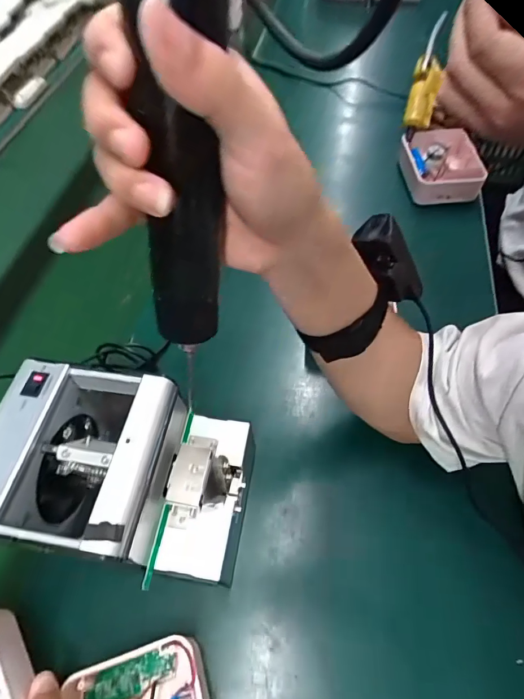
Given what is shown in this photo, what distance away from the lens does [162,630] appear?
349 mm

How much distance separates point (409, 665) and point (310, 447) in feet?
0.660

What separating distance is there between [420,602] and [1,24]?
56.59 inches

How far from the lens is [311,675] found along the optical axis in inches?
13.00

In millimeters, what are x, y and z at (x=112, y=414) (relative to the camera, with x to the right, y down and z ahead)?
(-141, 61, 386)

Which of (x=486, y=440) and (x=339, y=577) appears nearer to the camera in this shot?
(x=486, y=440)

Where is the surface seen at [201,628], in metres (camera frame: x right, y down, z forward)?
(-0.051, 0.237, 0.348)

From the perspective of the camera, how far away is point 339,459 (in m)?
0.433

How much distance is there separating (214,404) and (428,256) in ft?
1.377

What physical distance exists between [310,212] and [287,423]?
28.9 centimetres

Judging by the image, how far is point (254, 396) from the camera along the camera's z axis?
1.486ft

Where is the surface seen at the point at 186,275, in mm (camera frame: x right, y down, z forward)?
(-38, -37, 205)

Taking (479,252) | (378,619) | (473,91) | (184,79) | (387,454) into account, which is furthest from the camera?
(479,252)

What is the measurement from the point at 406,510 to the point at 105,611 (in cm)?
29.0

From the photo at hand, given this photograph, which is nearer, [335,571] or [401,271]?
[401,271]

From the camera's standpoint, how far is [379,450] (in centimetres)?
43.4

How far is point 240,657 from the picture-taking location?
0.333m

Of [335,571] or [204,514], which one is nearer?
[204,514]

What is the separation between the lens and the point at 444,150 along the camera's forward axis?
0.617 metres

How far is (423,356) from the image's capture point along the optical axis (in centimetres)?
33.3

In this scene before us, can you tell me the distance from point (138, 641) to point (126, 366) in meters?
0.266

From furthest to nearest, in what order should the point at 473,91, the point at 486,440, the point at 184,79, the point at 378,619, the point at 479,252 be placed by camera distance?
the point at 479,252 → the point at 378,619 → the point at 486,440 → the point at 473,91 → the point at 184,79

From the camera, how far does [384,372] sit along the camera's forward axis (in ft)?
1.106
